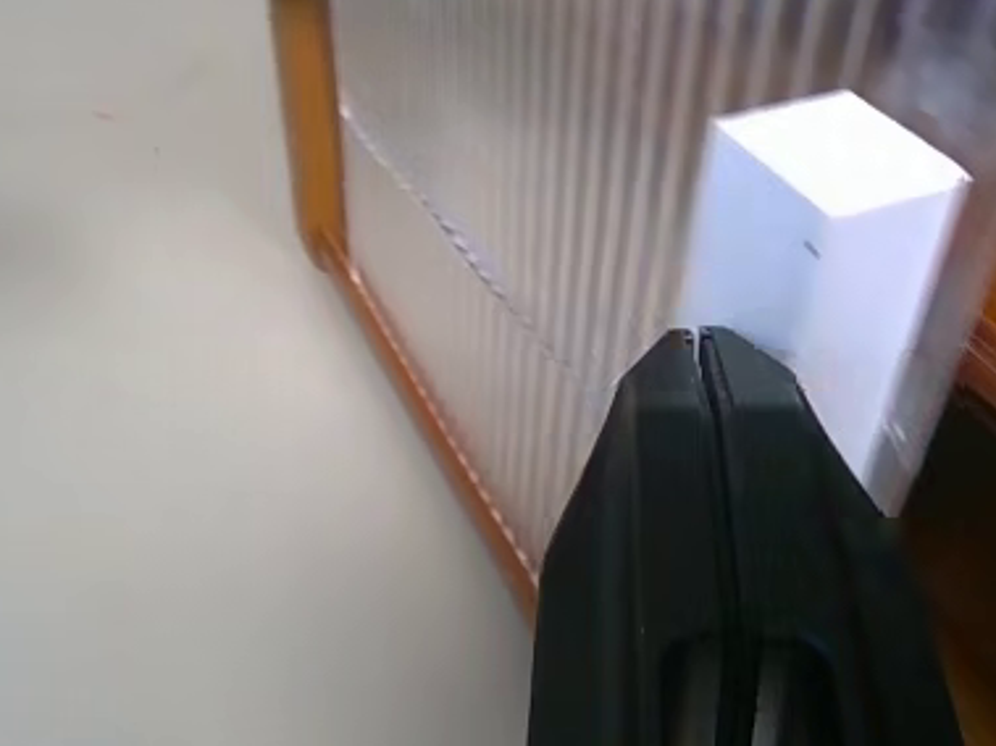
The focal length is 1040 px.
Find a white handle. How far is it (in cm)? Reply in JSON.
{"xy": [829, 271], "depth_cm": 9.2}
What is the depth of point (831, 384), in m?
0.10
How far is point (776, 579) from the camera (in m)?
0.07
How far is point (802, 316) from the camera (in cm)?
9.6
